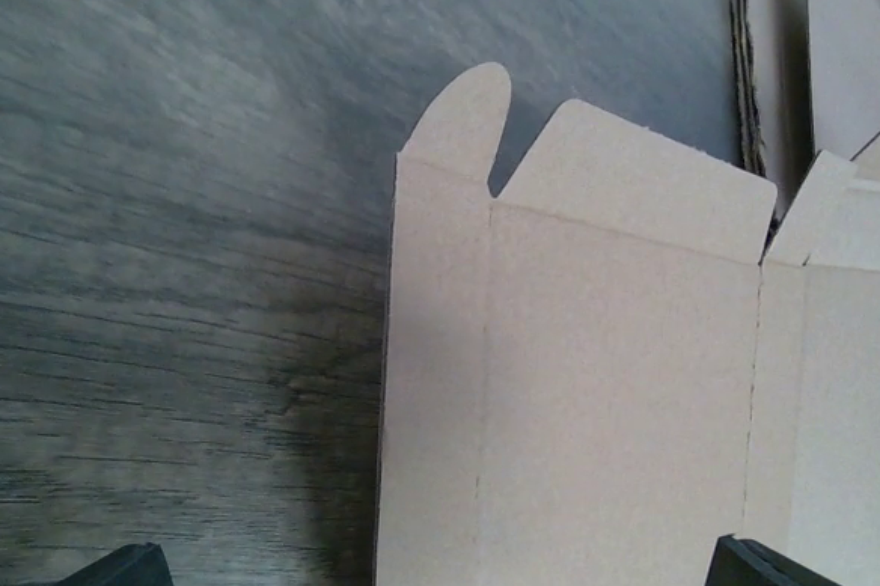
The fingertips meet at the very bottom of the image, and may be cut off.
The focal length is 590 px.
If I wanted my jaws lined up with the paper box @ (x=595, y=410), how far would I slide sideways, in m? Right 0.049 metres
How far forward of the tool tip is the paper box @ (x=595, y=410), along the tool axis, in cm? 8.8 centimetres
